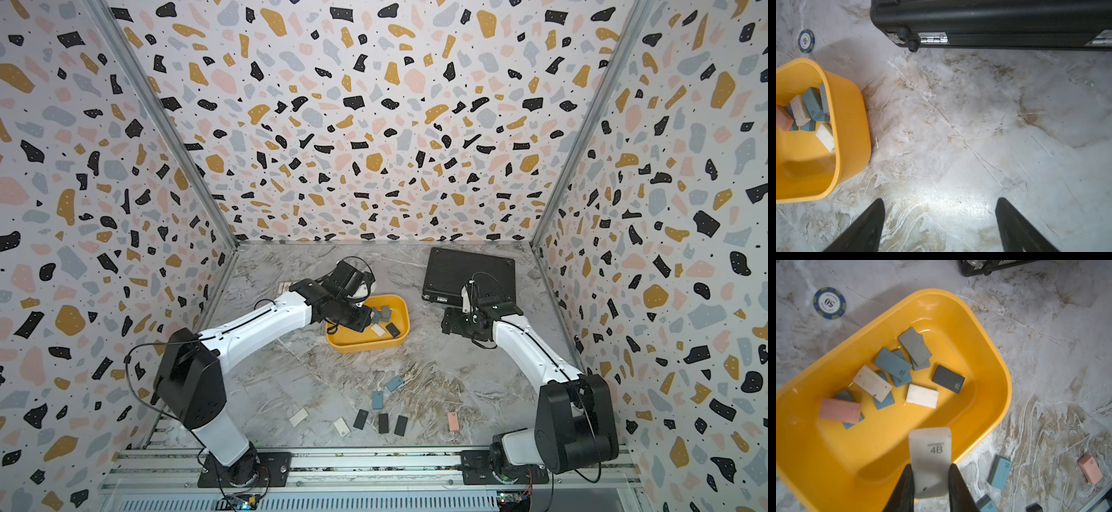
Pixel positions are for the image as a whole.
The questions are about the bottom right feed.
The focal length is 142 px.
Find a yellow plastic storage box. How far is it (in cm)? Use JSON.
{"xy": [983, 359], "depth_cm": 18.3}
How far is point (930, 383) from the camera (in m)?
0.212
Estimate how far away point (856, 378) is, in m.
0.178
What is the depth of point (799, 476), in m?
0.134
